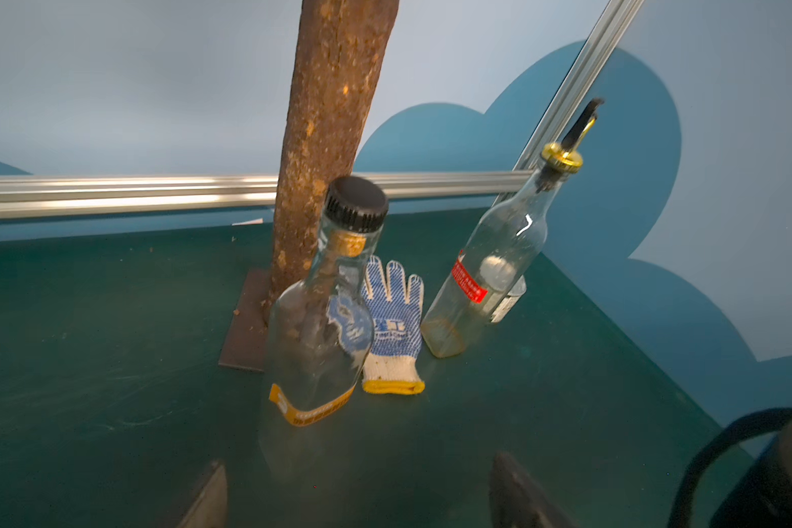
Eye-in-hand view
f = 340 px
Query: Is an orange label in the frame?
Result: Yes.
